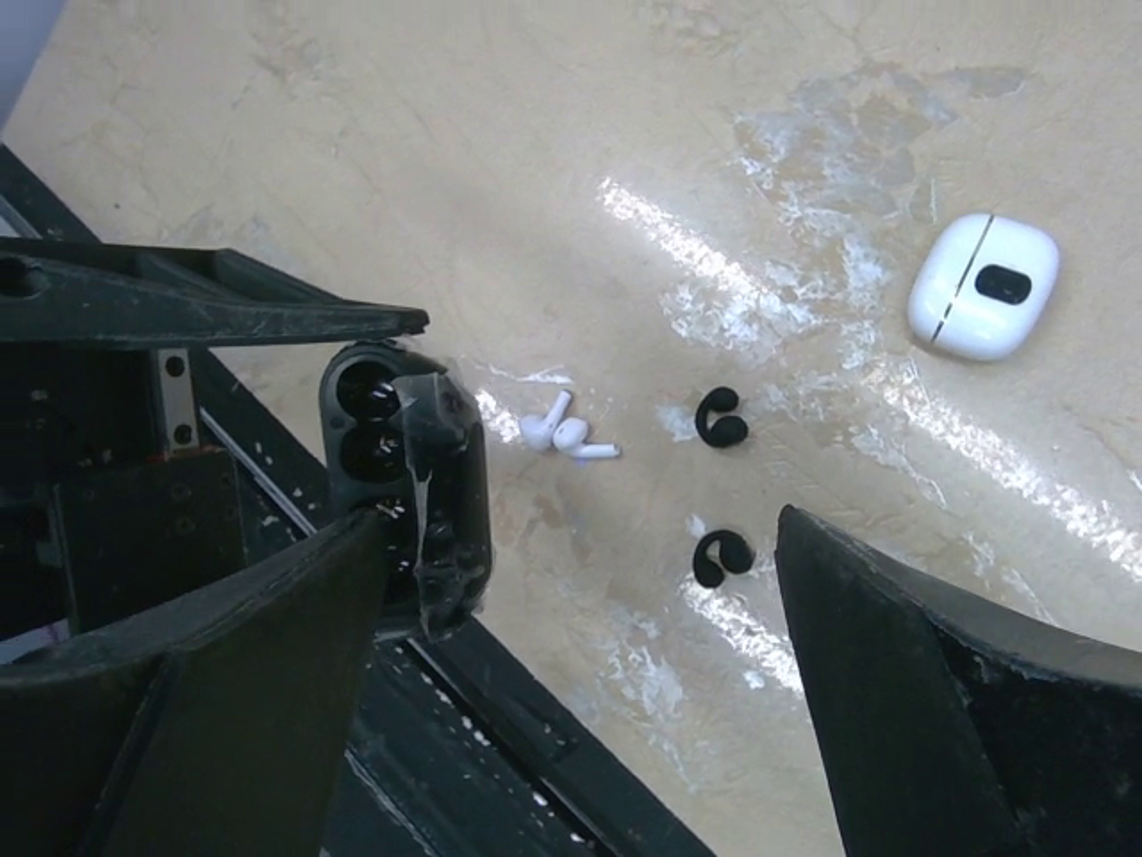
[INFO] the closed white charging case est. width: 4 centimeters.
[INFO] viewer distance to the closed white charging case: 26 centimeters.
